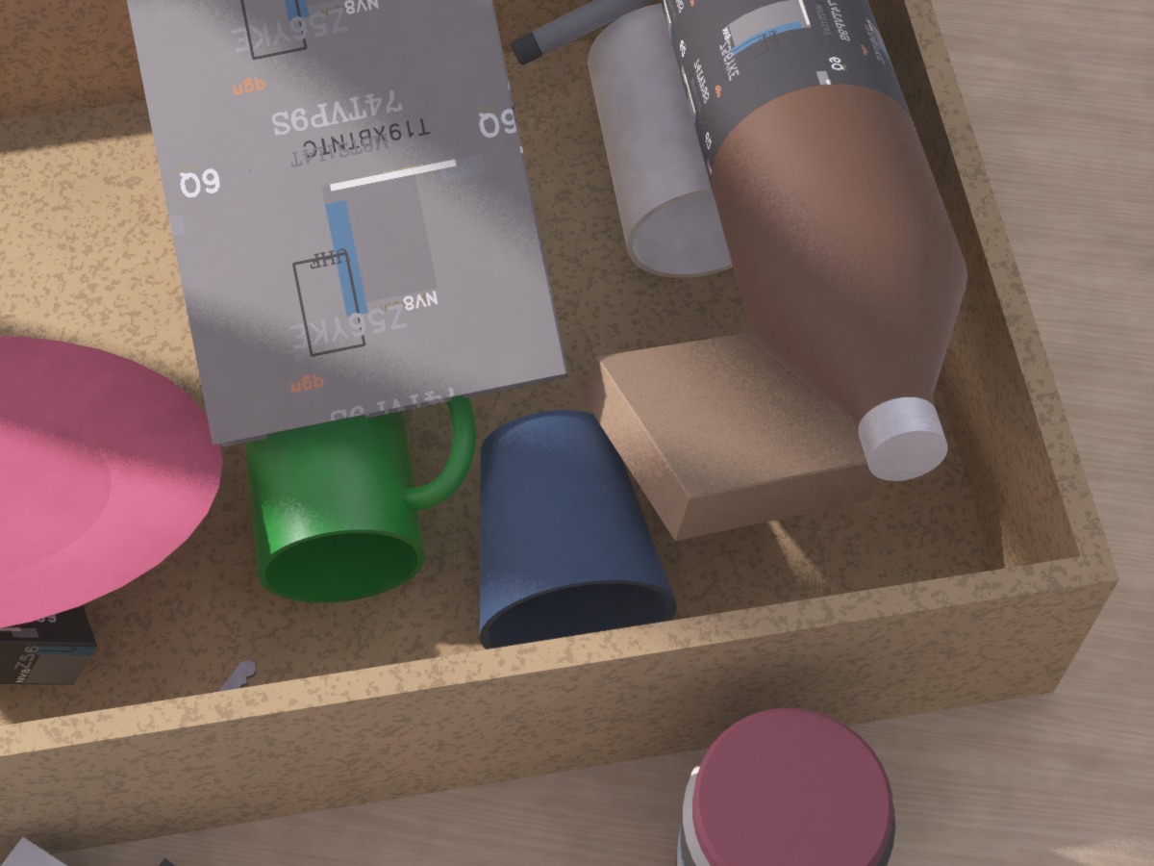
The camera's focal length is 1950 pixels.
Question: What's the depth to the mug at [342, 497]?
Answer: about 81.3 cm

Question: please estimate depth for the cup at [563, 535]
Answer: about 79.4 cm

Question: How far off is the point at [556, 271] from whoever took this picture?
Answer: about 95.0 cm

